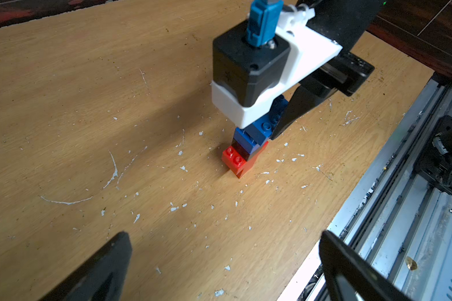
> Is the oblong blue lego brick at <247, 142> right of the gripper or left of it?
right
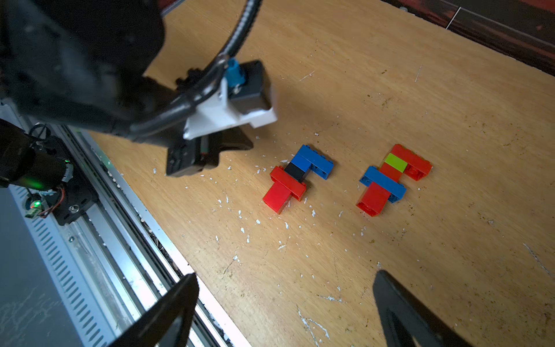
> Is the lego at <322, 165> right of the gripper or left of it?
right
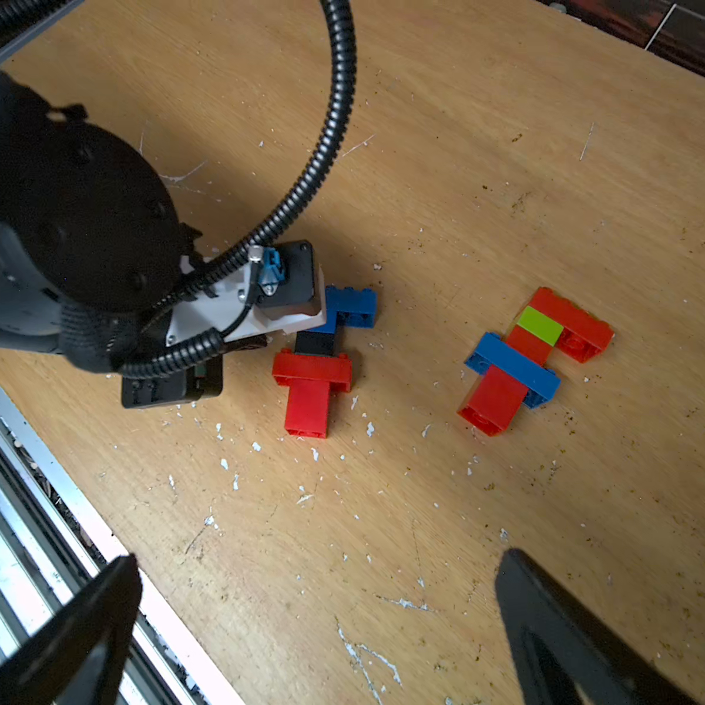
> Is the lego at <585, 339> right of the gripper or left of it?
right
